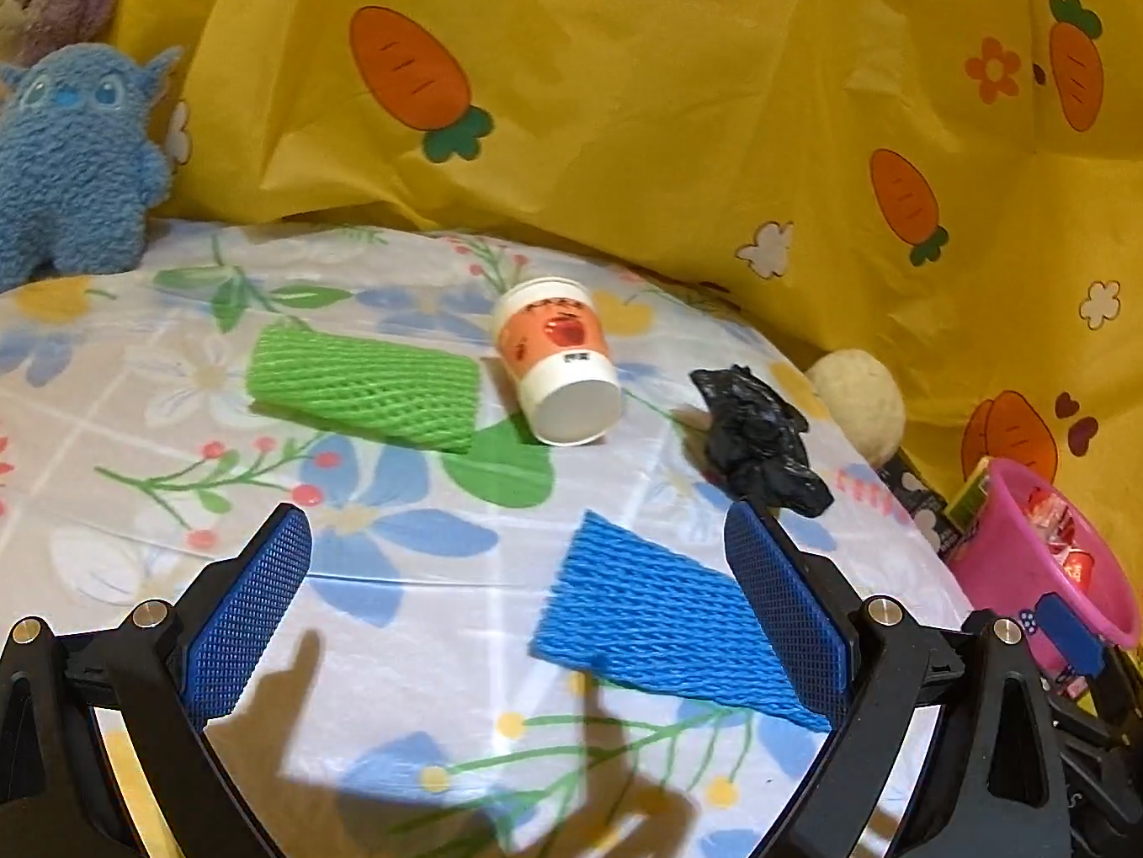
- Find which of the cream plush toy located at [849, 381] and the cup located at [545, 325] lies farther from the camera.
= cream plush toy
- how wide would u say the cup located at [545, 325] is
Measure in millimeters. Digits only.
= 55
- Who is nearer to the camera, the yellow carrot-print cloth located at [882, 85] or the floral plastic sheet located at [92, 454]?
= floral plastic sheet
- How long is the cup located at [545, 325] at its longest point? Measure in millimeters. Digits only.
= 102
